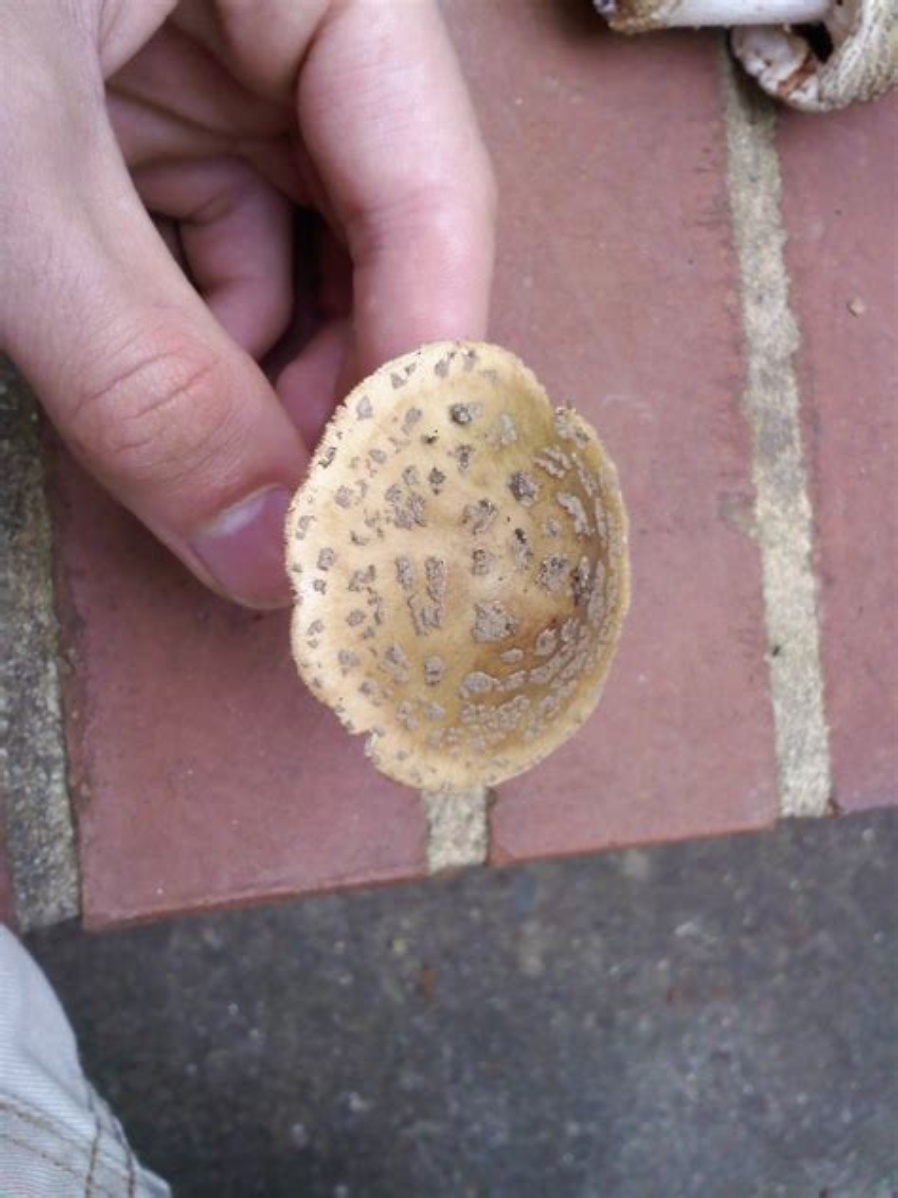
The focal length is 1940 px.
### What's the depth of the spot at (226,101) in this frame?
Roughly 31.8 centimeters.

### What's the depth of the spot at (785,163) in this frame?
Roughly 35.2 centimeters.

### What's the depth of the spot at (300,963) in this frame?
Roughly 35.4 centimeters.

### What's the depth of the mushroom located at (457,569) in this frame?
Roughly 27.4 centimeters.

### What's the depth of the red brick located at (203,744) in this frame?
Roughly 33.0 centimeters.

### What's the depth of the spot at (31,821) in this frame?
Roughly 32.7 centimeters.

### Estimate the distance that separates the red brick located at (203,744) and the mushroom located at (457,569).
Roughly 7.6 centimeters.

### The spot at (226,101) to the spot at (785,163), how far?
Roughly 10.3 centimeters.

